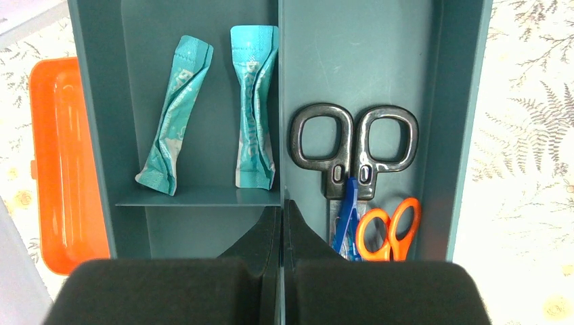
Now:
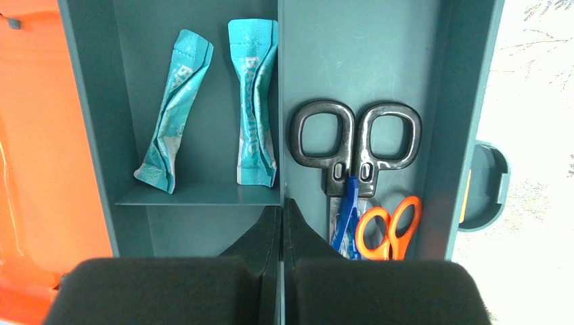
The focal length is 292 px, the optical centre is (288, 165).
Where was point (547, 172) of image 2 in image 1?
hidden
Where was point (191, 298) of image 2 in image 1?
on the gripper
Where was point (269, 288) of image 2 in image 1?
on the gripper
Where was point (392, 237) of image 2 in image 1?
moved
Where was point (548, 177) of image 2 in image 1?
hidden
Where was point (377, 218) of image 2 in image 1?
moved
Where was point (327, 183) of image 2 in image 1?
moved
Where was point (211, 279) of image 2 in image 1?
on the gripper
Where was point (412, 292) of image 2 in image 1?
on the gripper
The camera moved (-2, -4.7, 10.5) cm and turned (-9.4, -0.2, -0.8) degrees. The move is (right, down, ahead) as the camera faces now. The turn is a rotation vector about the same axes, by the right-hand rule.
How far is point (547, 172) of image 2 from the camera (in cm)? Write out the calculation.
In image 1: hidden, so can't triangulate
Depth ≈ 25.2 cm
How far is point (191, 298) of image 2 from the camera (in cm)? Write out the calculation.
In image 1: it moves with the camera, so can't triangulate
Depth ≈ 3.1 cm
